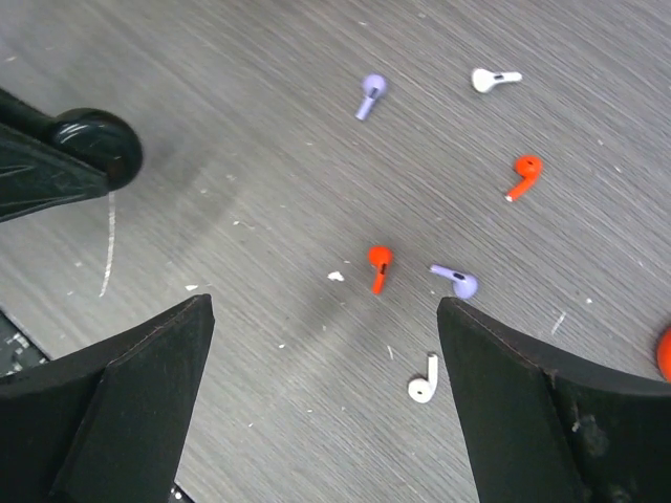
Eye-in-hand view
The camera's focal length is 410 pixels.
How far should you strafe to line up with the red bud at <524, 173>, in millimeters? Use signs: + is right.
+132
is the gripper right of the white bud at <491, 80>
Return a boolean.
False
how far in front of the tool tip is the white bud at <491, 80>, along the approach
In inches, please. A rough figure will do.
7
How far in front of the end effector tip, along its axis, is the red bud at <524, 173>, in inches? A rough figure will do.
5
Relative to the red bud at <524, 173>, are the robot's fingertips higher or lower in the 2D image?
Lower
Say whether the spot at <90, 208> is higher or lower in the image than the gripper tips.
Higher
